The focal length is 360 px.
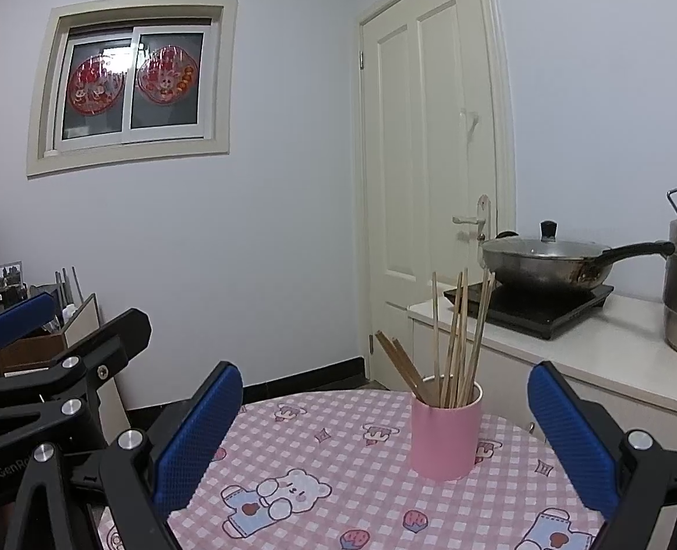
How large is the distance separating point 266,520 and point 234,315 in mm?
1437

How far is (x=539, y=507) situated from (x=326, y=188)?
5.534 feet

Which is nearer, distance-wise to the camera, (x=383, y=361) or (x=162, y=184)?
(x=162, y=184)

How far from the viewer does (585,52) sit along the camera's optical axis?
2.236 feet

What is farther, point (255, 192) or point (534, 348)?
point (255, 192)

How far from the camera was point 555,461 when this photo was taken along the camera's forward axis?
1.118ft

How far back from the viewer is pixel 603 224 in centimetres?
76.0

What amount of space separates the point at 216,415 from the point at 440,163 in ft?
4.444

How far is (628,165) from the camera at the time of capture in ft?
2.173

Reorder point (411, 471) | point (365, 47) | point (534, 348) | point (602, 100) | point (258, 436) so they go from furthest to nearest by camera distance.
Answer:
point (365, 47) > point (602, 100) > point (534, 348) > point (258, 436) > point (411, 471)

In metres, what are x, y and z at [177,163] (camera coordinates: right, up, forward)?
(-0.744, 0.490, 1.468)

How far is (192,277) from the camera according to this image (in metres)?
1.577

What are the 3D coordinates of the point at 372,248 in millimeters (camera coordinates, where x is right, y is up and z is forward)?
(171, 131, 1803)

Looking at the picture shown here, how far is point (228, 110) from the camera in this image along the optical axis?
1.523m

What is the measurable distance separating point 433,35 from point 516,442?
1.442 metres

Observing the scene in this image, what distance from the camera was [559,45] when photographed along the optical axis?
748 mm

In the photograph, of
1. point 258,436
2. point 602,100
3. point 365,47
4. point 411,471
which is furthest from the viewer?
point 365,47

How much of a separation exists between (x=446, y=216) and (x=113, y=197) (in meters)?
1.430

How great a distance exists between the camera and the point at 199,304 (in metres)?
1.606

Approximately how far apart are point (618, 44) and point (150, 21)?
1977mm

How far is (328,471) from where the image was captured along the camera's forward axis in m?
0.398

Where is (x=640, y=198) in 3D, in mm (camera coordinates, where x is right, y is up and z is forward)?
(745, 187, 650)

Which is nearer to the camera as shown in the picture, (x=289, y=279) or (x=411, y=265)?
(x=411, y=265)
